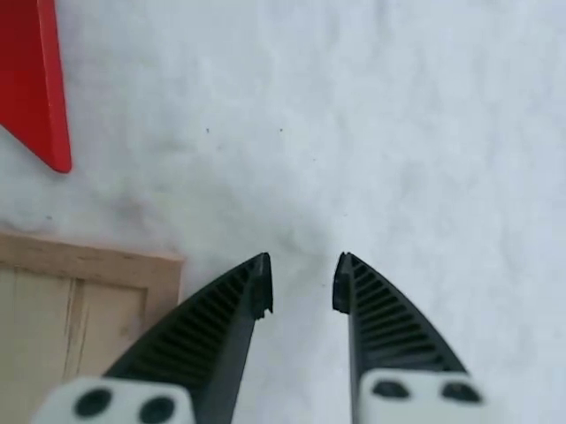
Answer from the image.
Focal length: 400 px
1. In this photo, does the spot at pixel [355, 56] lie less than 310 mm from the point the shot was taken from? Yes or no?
Yes
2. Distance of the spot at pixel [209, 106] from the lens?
Roughly 4.9 in
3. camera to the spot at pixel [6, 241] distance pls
Roughly 4.9 in
